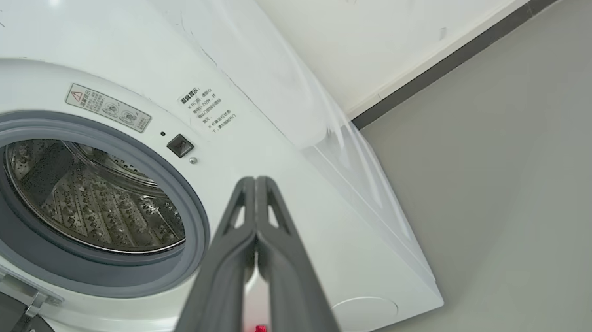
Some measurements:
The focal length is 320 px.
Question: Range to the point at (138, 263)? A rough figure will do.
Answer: 56 cm from the camera.

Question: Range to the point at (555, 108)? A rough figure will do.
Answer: 67 cm from the camera.

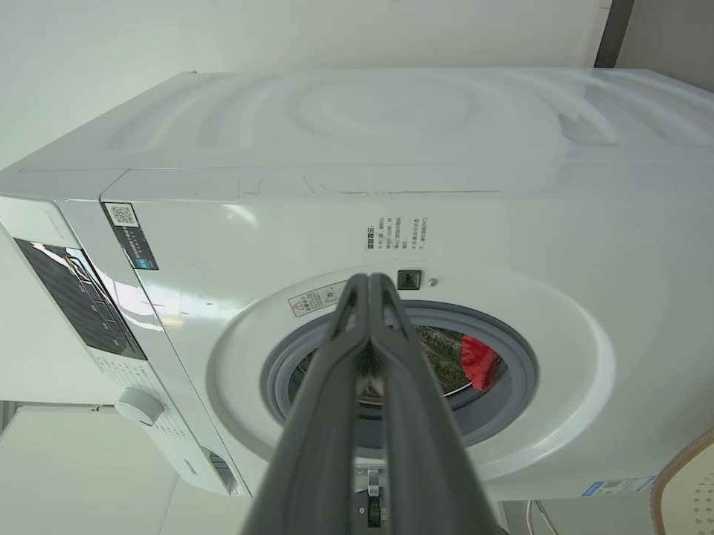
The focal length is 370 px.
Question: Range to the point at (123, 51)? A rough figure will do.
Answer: 74 cm from the camera.

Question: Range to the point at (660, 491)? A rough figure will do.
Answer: 45 cm from the camera.

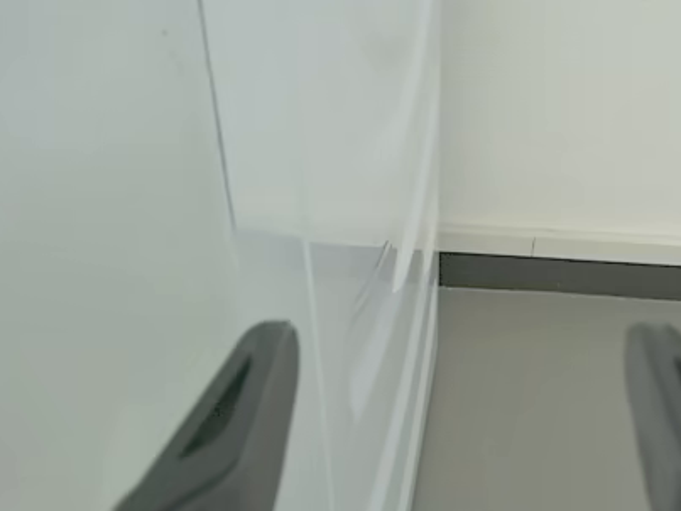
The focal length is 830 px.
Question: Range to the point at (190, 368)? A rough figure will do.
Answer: 21 cm from the camera.

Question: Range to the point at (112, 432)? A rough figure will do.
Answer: 23 cm from the camera.

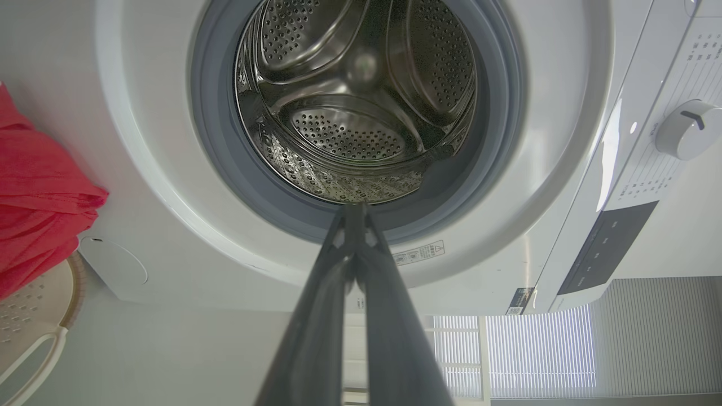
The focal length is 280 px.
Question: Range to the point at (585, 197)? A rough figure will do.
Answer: 31 cm from the camera.

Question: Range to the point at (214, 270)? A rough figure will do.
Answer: 42 cm from the camera.

